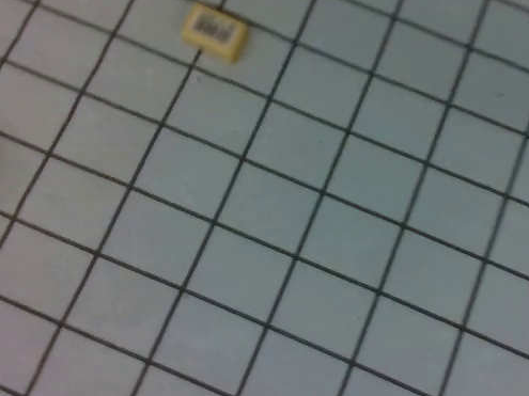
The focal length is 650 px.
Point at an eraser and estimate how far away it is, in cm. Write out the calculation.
Position in the image: (209, 29)
Edge pixels: (186, 19), (243, 45)
Size in pixels = sqrt((243 - 186)^2 + (45 - 19)^2) = 63 px
Actual size: about 3.8 cm
Depth = focal length * actual size / size in pixels = 650 * 3.8 / 63 = 39.2 cm
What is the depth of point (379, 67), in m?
0.41
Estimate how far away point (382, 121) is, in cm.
39.6
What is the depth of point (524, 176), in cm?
39.6
